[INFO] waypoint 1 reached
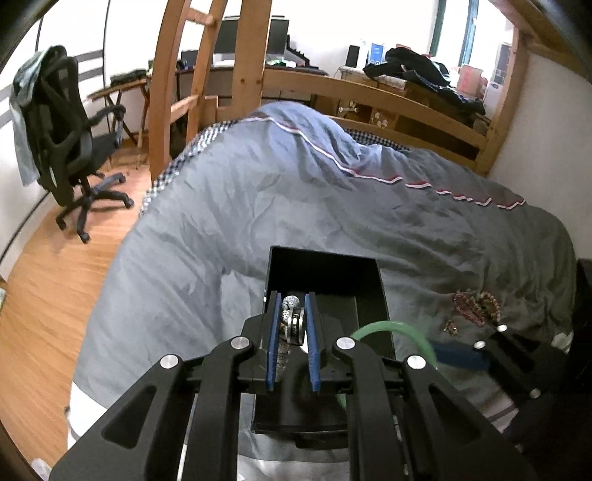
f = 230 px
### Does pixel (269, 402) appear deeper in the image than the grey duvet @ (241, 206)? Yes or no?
No

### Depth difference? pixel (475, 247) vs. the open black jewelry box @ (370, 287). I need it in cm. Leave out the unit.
10.5

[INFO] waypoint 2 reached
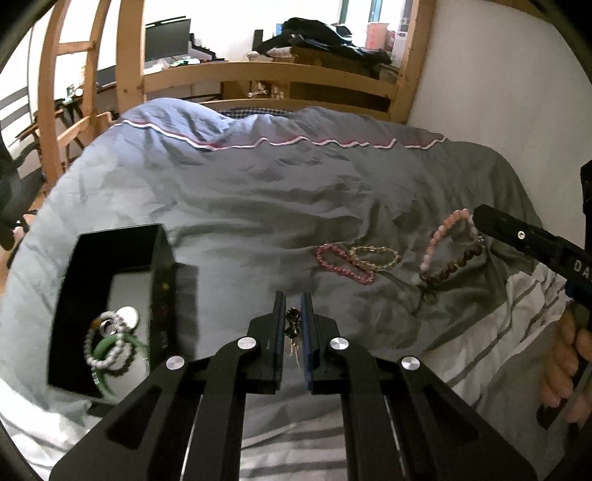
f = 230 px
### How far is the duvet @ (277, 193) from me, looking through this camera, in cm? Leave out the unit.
33.3

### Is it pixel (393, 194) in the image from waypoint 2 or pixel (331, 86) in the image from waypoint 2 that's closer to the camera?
pixel (393, 194) in the image from waypoint 2

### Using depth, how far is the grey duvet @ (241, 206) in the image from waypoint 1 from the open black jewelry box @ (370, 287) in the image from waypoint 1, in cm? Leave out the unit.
19.3

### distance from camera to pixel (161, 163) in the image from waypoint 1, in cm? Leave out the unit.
45.9

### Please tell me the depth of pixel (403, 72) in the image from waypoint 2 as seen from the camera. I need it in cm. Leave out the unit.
68.6

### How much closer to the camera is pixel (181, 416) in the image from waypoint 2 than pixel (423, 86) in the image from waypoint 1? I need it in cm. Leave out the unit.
57.0

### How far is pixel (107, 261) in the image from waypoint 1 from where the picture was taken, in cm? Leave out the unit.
82.8

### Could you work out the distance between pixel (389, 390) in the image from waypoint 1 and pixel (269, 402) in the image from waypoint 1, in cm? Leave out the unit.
16.4

